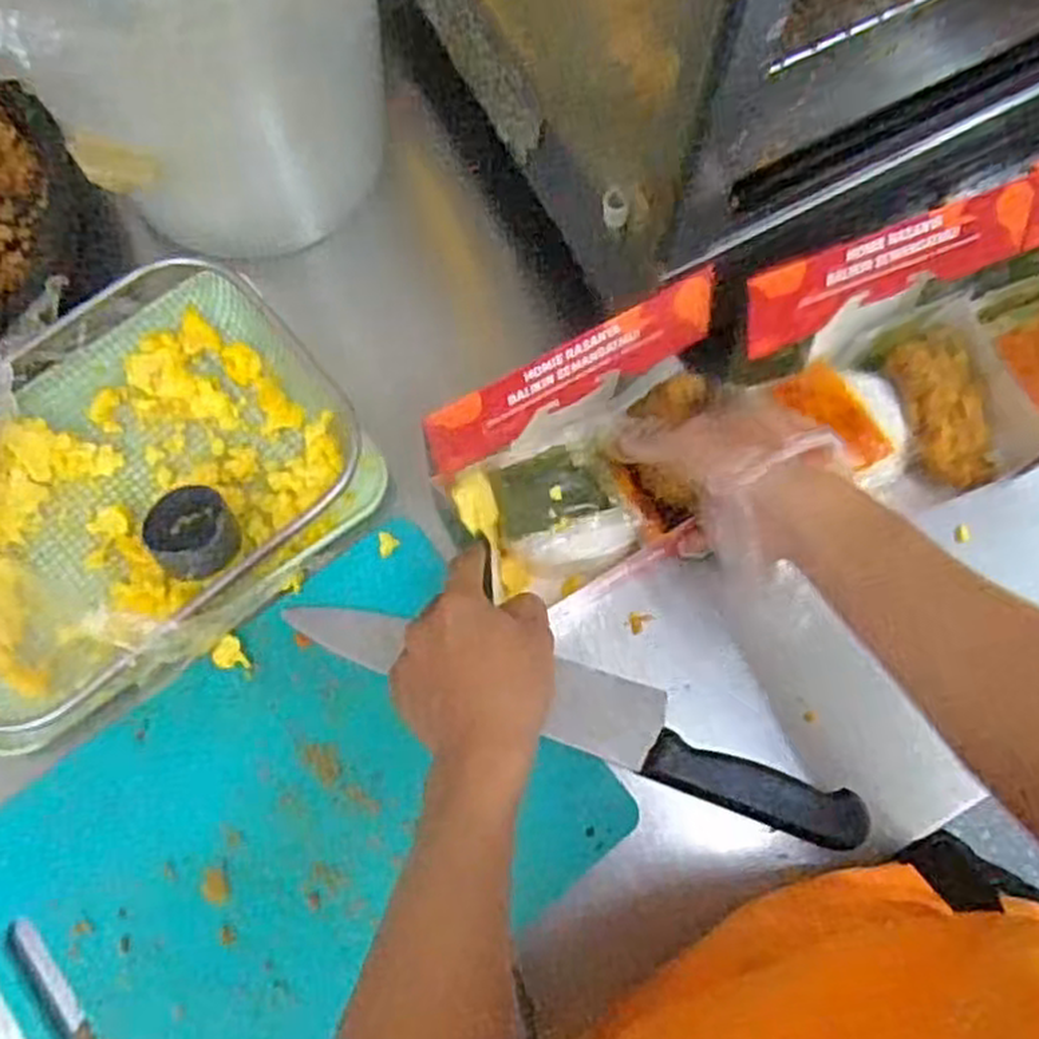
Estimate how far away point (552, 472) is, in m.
0.48
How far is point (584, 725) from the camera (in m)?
0.55
